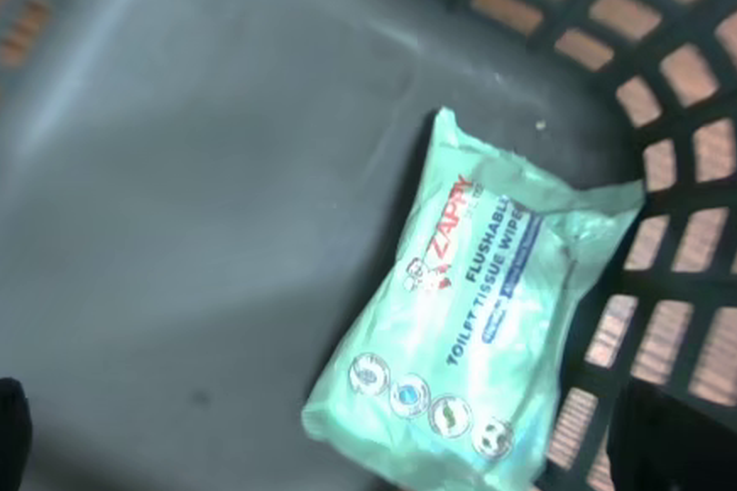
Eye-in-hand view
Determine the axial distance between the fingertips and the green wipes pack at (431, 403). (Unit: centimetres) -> 6.9 cm.
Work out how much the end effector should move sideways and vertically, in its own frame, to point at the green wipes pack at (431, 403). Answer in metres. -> 0.042 m to the right / 0.068 m down.
